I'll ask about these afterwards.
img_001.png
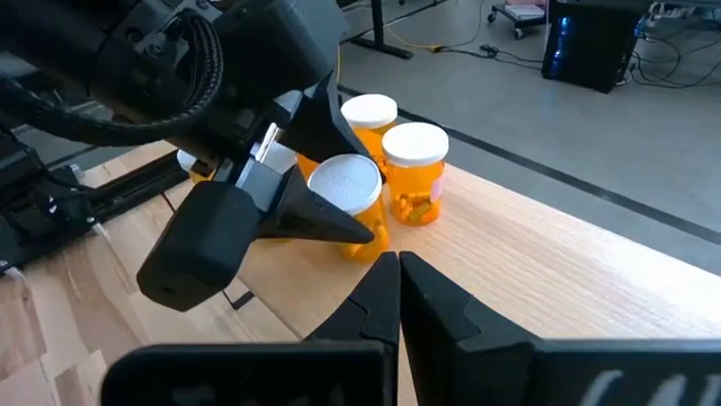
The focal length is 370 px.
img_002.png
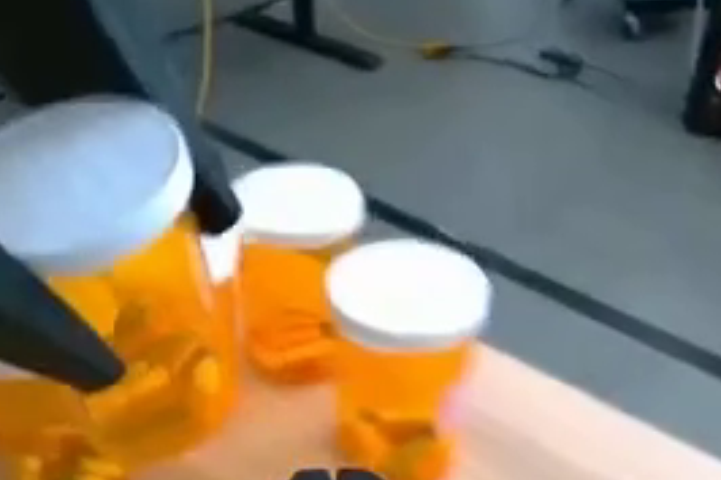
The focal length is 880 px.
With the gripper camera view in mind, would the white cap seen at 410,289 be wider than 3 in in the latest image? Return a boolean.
False
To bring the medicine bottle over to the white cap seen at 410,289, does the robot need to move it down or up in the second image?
down
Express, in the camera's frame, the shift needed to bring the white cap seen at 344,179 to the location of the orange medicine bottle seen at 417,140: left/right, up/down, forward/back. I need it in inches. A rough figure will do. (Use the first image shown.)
2 to the right; 1 up; 1 forward
